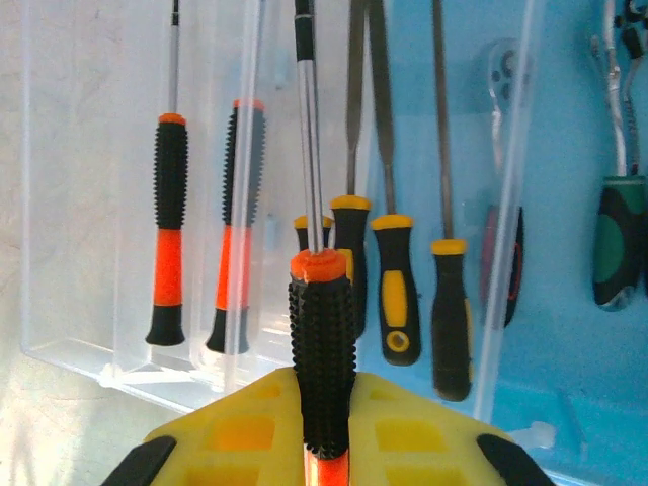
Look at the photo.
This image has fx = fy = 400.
Looking through the camera, the light-blue tray at pixel 567,334 is about 209 millimeters away.
Looking through the camera, the black-orange screwdriver at pixel 322,344 is about 79 millimeters away.
Looking through the camera, the point at 543,25 is about 204 millimeters away.
Looking through the camera, the point at 610,184 is about 187 millimeters away.
Looking through the camera, the point at 171,293 is about 164 millimeters away.
Looking through the camera, the point at 281,314 is about 280 millimeters away.
The point at 83,169 sits 351 millimeters from the camera.
